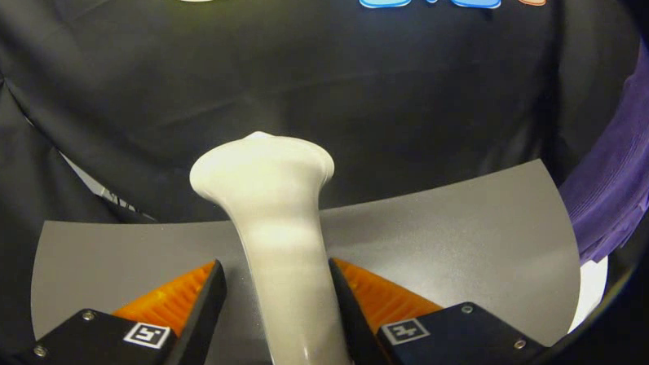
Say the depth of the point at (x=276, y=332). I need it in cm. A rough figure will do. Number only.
12

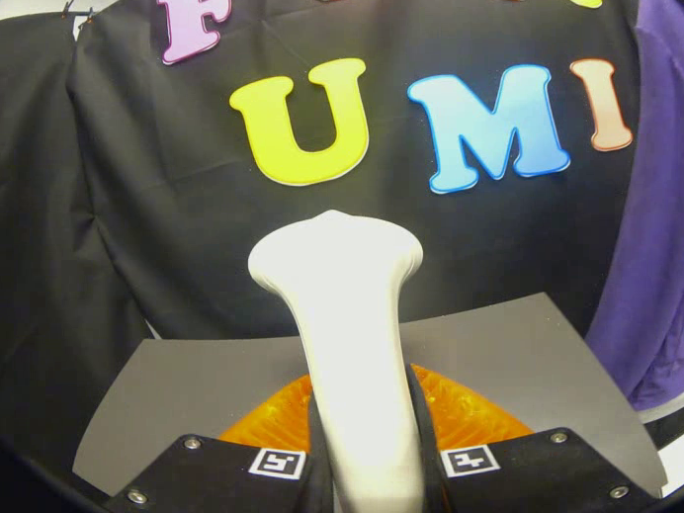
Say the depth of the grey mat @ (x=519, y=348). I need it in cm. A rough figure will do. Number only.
25

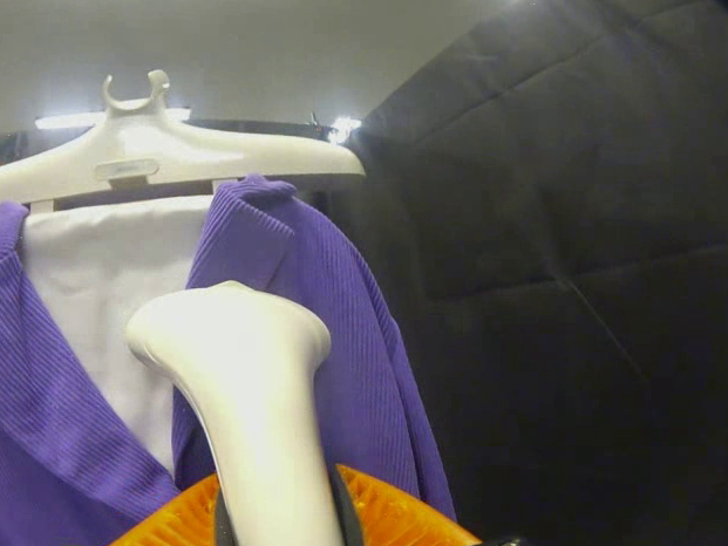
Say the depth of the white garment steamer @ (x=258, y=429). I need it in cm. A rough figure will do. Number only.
12

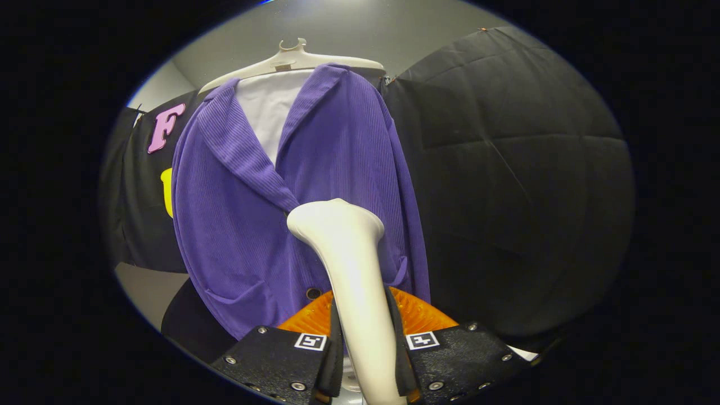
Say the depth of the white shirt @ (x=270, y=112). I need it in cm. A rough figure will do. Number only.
21

